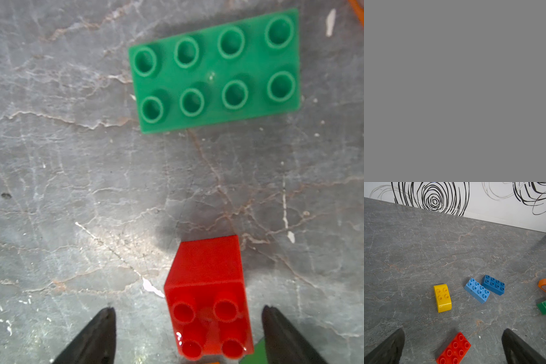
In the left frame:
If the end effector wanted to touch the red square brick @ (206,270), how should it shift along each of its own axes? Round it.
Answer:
1 cm to the right / 2 cm up / 1 cm forward
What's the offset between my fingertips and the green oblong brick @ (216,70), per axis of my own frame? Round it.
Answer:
1 cm to the right / 9 cm up / 3 cm forward
